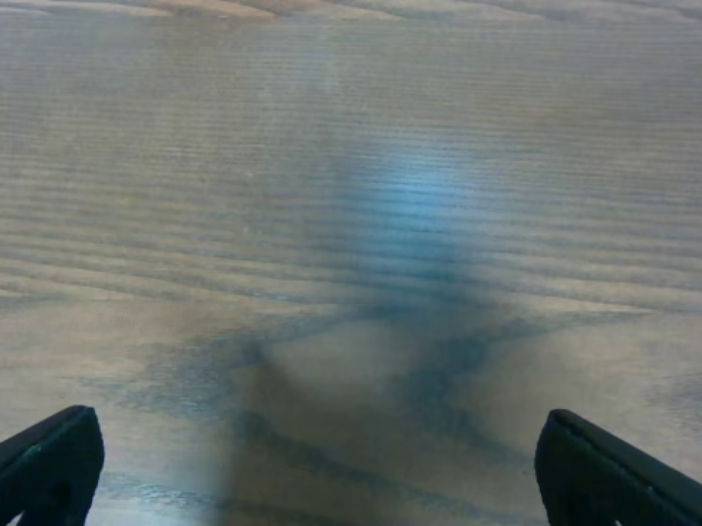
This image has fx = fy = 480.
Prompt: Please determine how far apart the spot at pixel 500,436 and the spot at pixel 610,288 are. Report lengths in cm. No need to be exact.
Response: About 8 cm

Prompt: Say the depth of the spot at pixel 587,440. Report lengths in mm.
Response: About 81 mm

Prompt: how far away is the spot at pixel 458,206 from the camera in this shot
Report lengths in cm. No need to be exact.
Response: About 23 cm

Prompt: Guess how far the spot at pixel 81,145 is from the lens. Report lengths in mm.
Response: About 233 mm

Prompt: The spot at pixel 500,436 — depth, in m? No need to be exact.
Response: About 0.19 m

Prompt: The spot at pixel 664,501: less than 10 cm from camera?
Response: Yes

